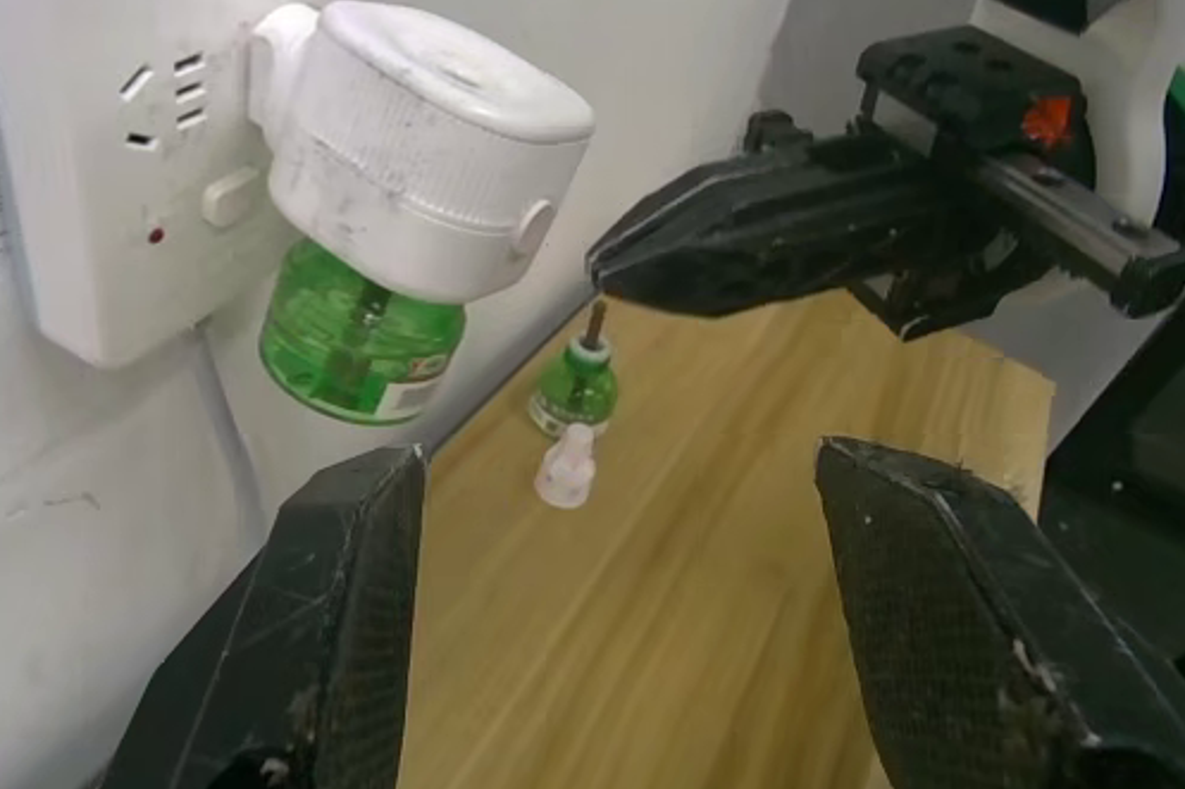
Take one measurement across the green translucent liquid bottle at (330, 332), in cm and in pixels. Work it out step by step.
Physical size ~ 3.8 cm
Opposite edges: (271, 307), (437, 379)
Size in pixels = sqrt((437 - 271)**2 + (379 - 307)**2) = 181 px
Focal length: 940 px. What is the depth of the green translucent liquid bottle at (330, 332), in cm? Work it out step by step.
Depth = focal length * physical size / size in pixels = 940 * 3.8 / 181 = 19.7 cm
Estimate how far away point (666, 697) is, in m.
0.380
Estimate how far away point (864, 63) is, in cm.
20.2
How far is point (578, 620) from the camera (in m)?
0.400
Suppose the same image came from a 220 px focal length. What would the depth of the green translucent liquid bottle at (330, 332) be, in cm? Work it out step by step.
Depth = focal length * physical size / size in pixels = 220 * 3.8 / 181 = 4.6 cm
